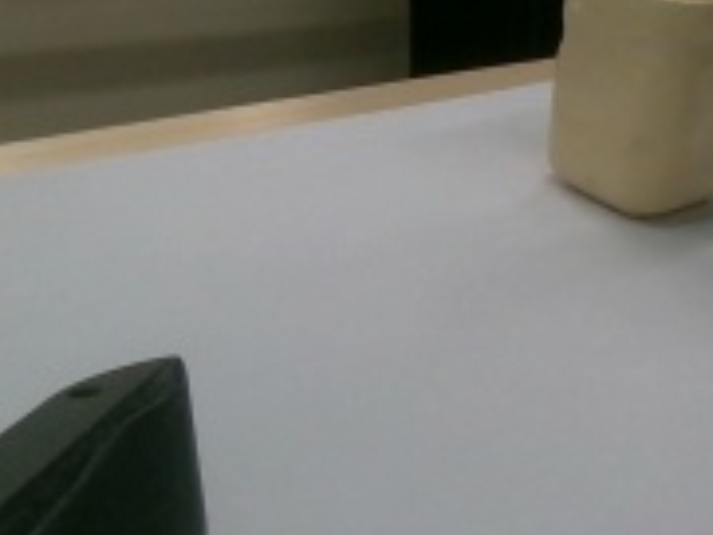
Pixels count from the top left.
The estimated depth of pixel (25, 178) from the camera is 0.443 m.
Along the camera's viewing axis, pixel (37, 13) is 1.512 m out.
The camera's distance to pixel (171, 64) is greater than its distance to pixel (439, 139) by 1.167 m.
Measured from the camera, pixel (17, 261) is 0.372 m away.
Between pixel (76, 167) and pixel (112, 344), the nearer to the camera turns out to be pixel (112, 344).
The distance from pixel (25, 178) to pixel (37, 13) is 1.180 m.
